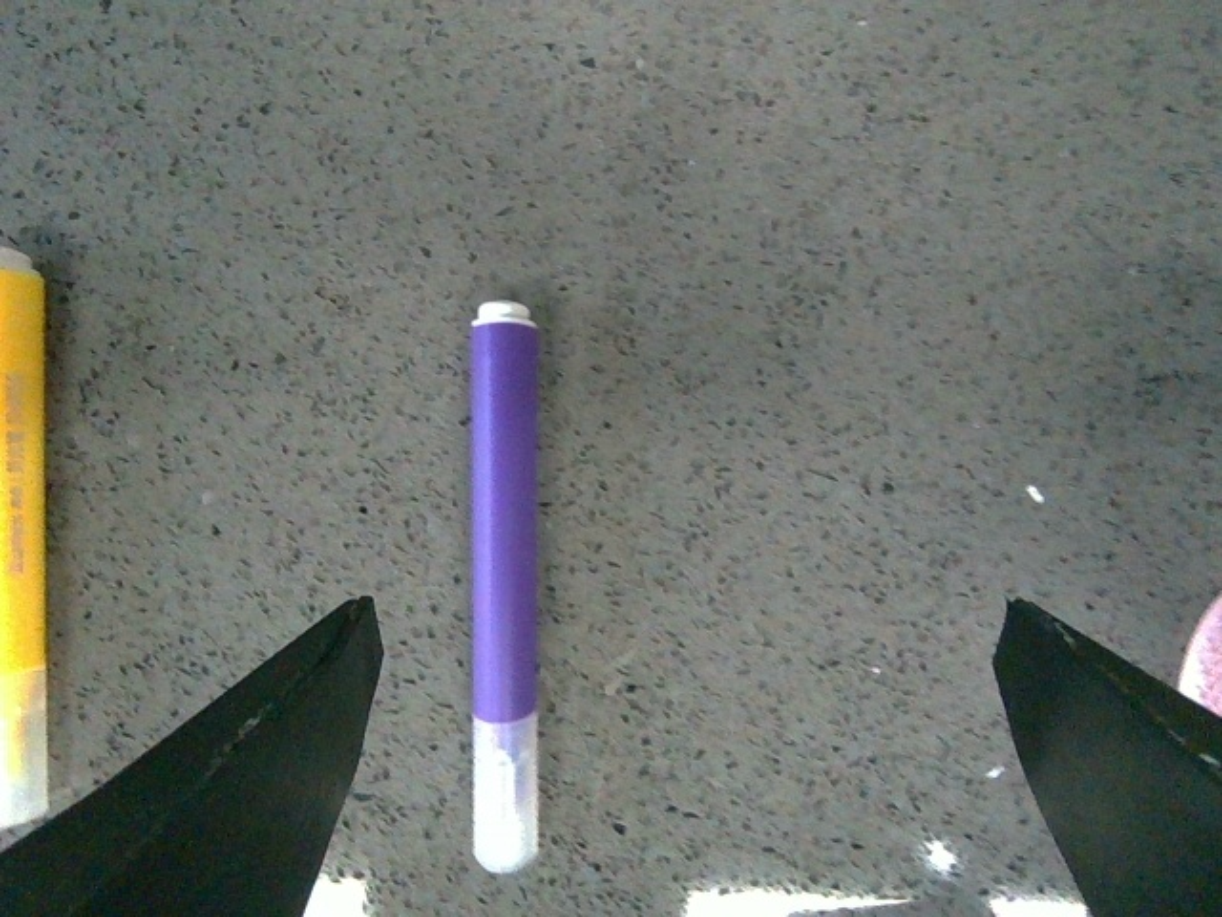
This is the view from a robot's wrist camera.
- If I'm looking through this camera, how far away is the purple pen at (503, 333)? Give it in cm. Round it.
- Maybe 17 centimetres.
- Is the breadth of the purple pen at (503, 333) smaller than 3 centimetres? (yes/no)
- Yes.
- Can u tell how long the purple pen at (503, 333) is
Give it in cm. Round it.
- Somewhere around 13 centimetres.
